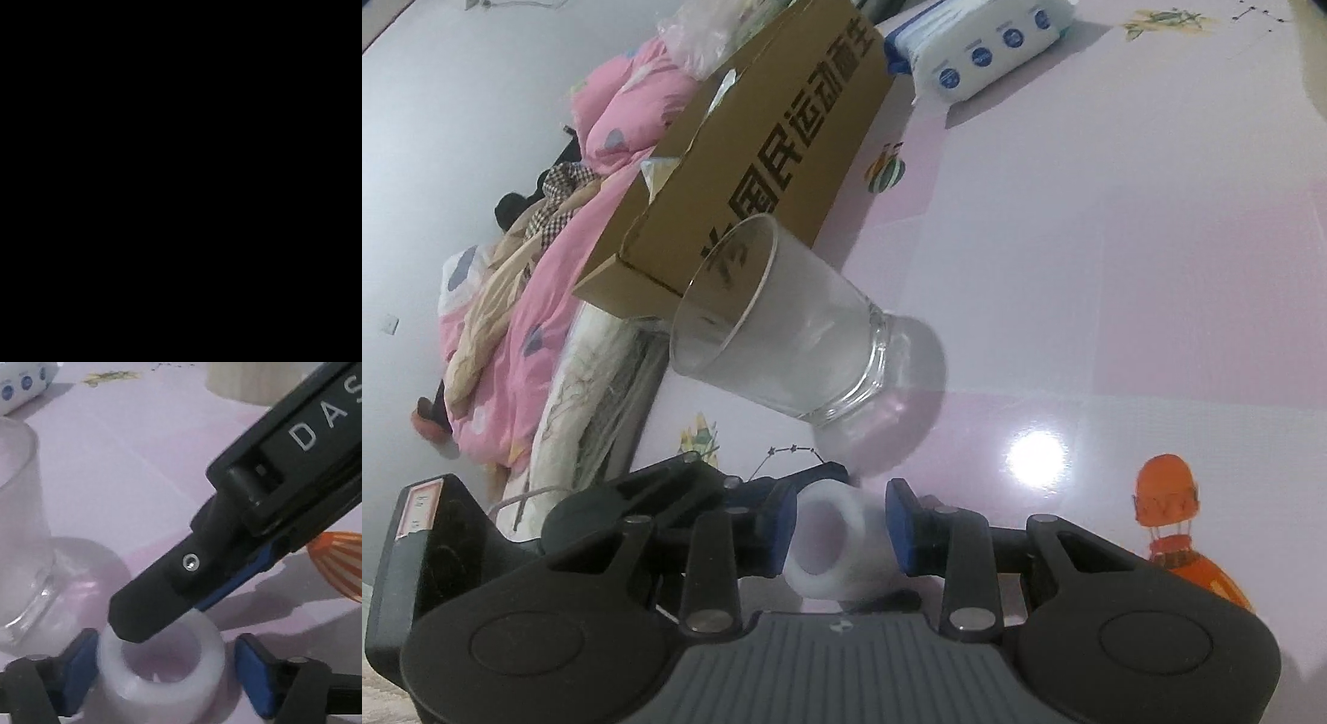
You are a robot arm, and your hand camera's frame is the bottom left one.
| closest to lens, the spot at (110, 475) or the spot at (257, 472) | The spot at (257, 472). |
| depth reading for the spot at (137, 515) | 22 centimetres. |
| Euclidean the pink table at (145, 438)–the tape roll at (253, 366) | 13 centimetres. |
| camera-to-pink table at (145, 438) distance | 29 centimetres. |
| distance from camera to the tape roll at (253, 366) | 33 centimetres. |
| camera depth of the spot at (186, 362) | 44 centimetres. |
